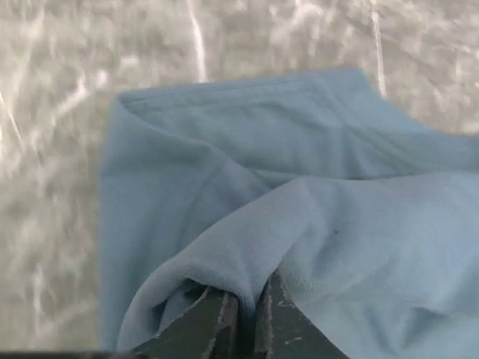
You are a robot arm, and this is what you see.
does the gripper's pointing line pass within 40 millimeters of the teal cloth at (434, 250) no
